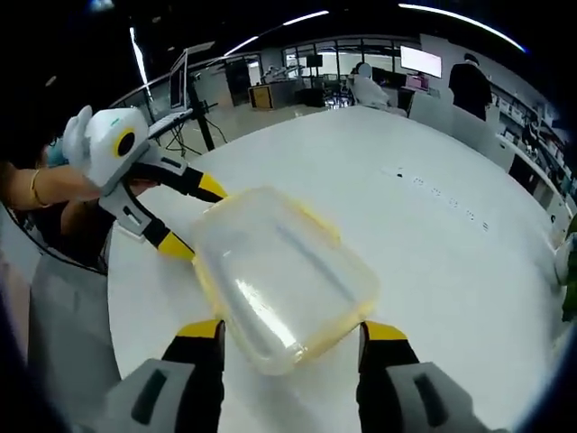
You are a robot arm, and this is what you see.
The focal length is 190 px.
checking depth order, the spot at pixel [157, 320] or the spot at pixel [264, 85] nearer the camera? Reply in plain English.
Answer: That's the spot at pixel [157, 320].
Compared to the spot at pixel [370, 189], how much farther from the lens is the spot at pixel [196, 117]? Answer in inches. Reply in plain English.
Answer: Just about 12.8 in.
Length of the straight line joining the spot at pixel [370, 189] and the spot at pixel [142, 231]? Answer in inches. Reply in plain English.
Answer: Close to 13.0 in.
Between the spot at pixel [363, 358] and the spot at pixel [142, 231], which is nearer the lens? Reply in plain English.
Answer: The spot at pixel [363, 358], it seems.
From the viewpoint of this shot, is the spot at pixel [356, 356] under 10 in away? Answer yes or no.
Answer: Yes.
